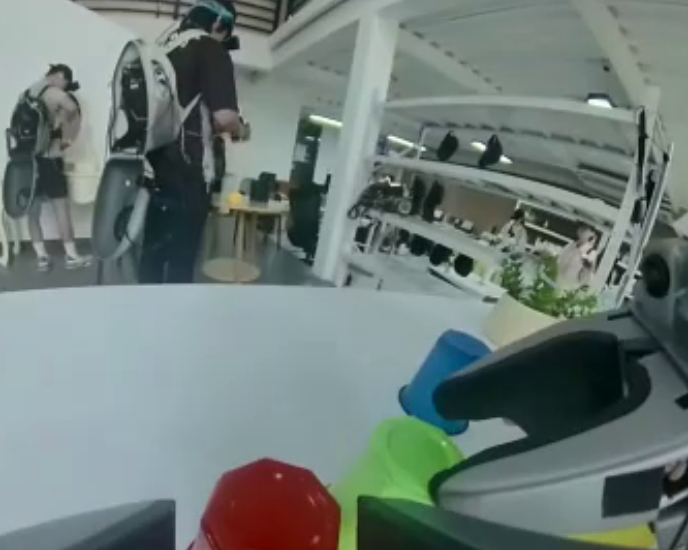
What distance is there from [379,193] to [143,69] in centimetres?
240.7

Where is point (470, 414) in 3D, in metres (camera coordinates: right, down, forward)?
(0.075, 0.076, 0.169)

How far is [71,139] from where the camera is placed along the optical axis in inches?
95.55

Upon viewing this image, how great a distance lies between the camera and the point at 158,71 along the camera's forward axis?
3.521 feet

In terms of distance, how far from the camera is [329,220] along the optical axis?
135.14 inches

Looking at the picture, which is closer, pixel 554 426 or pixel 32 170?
pixel 554 426

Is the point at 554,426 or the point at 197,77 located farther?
the point at 197,77

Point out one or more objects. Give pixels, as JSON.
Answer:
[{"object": "green cup", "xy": [395, 466]}]

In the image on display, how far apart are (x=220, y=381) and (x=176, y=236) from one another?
132.0cm

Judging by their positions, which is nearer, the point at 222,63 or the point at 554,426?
the point at 554,426

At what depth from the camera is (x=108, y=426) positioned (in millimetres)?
186

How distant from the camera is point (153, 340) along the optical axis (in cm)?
31.1

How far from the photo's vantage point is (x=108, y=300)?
14.02 inches

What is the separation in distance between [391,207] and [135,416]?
10.482ft

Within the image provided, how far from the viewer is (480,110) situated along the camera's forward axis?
2080 mm

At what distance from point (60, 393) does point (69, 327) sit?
12.1 centimetres

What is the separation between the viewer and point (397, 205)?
3.25 m

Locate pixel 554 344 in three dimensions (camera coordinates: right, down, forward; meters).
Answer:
(0.106, 0.029, 0.148)
